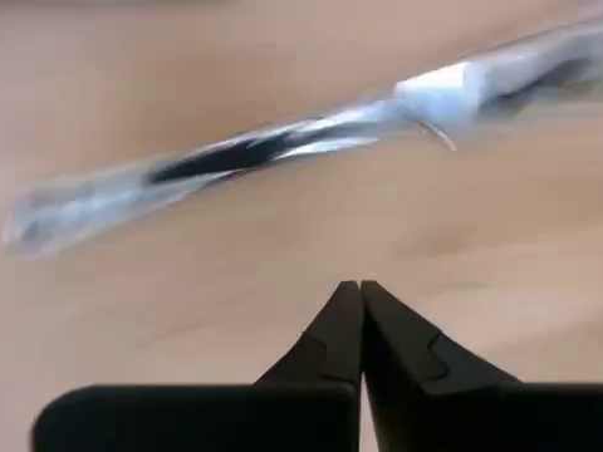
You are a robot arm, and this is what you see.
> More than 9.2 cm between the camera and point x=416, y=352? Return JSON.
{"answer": false}
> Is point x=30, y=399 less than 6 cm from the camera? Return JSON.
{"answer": false}
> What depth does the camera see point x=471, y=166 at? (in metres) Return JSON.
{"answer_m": 0.138}
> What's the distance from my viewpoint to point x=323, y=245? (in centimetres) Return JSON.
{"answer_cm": 13.1}
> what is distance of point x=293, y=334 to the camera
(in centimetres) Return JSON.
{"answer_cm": 13.8}
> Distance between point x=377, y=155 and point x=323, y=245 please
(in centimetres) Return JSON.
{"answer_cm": 3.3}
